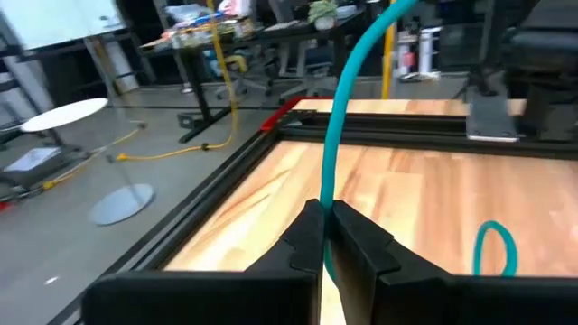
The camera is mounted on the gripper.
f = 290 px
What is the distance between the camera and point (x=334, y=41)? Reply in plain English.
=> 1.9 m from the camera.
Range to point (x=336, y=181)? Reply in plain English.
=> Estimated at 0.4 m.
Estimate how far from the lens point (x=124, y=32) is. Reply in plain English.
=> Around 4.0 m.
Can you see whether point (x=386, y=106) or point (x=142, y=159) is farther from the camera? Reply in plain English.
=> Point (x=142, y=159), by depth.
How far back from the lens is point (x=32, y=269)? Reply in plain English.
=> Its depth is about 1.6 m.
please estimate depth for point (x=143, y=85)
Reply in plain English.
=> 4.6 m, roughly.
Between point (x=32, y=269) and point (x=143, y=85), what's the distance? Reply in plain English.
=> Estimated: 3.7 m.
